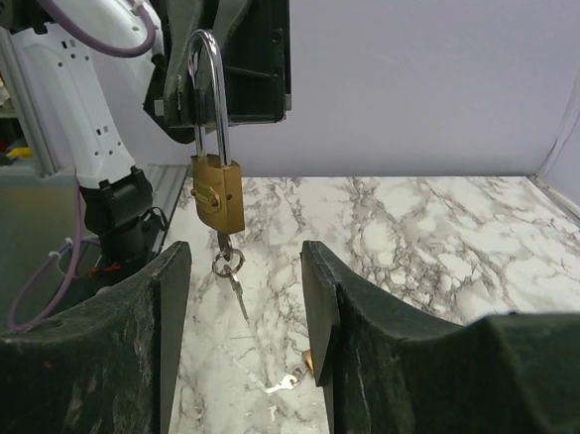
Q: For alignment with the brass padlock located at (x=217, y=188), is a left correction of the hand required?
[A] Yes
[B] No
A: A
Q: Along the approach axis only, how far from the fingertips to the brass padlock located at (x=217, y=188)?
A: 1.4 centimeters.
